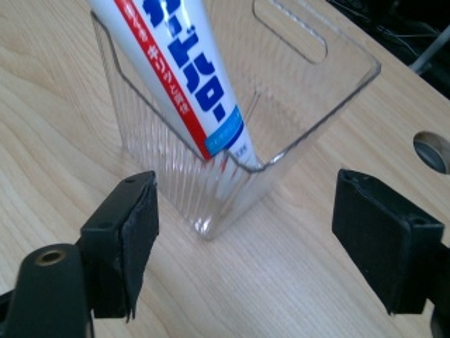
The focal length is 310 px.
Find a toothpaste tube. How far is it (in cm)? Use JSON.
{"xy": [159, 28], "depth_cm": 14.1}
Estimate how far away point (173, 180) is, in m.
0.179
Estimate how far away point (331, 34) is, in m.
0.152
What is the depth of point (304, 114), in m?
0.195
